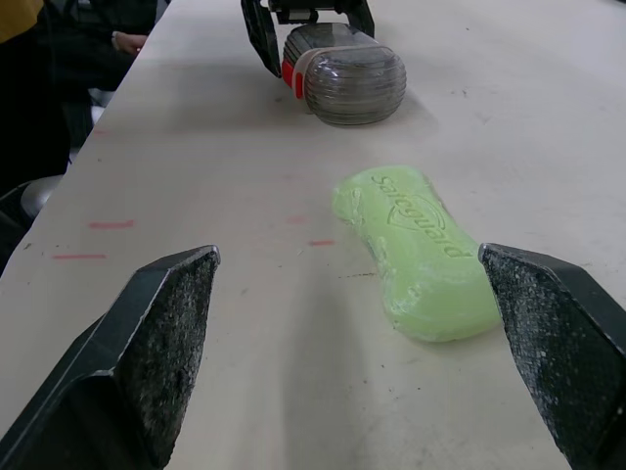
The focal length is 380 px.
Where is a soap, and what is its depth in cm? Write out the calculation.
Position in the image: (421, 250)
Edge pixels: (379, 274), (463, 231)
Size in pixels = √((463 - 379)² + (274 - 231)²) = 94 px
True size ≈ 3.9 cm
Depth = focal length · true size / size in pixels = 380 · 3.9 / 94 = 15.8 cm
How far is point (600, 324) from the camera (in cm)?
6.1
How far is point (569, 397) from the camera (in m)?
0.07
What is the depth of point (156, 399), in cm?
6.6
